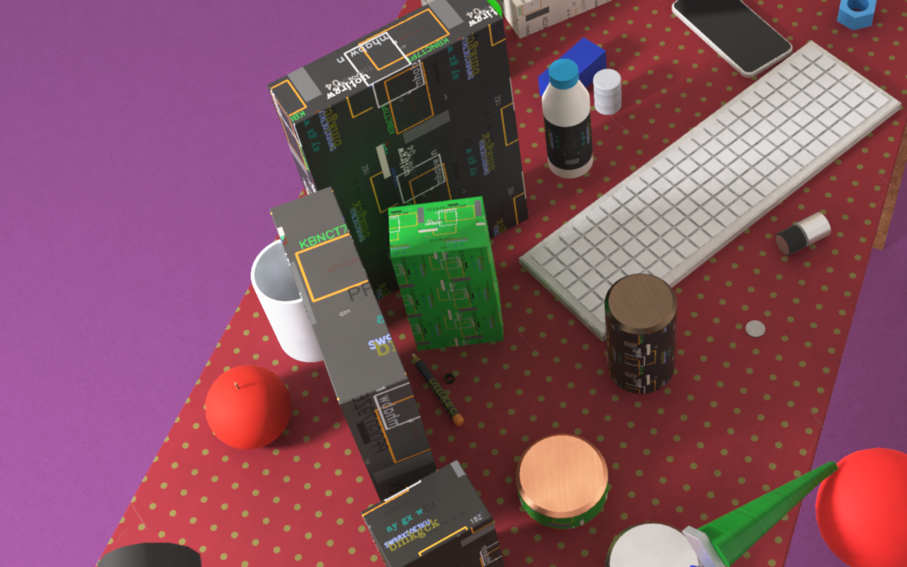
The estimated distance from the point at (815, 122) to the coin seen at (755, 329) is 0.9 feet.
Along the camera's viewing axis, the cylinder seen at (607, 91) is 4.7 feet out.
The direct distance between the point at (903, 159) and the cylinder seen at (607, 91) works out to 3.0 feet.
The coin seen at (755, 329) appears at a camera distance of 4.2 feet.
